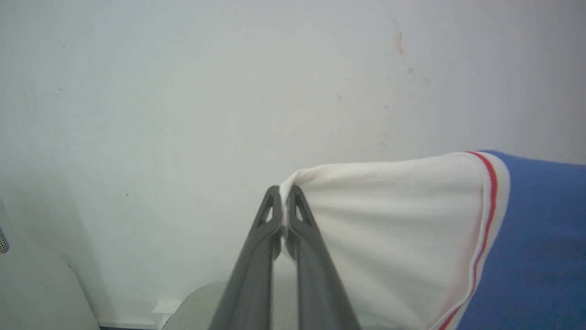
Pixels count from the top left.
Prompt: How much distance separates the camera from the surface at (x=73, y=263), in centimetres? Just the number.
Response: 76.6

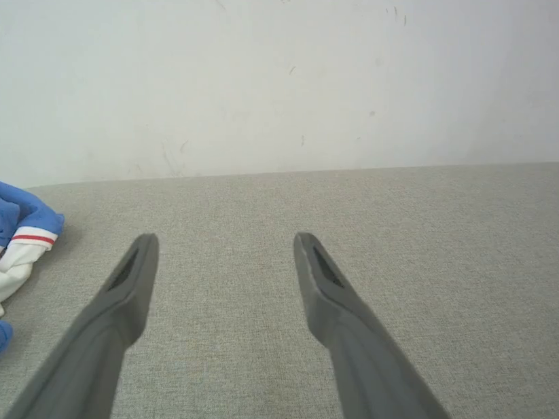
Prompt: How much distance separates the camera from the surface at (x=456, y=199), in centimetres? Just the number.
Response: 44.3

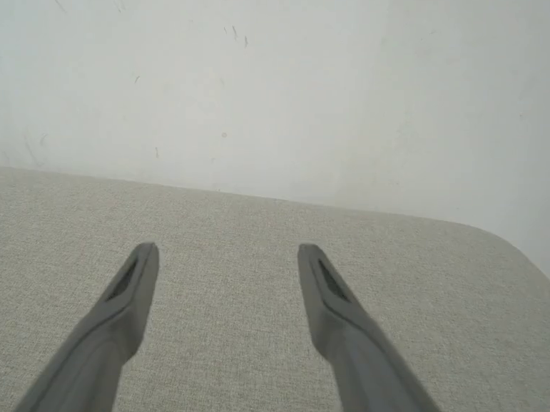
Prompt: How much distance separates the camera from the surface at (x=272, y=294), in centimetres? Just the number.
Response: 32.7

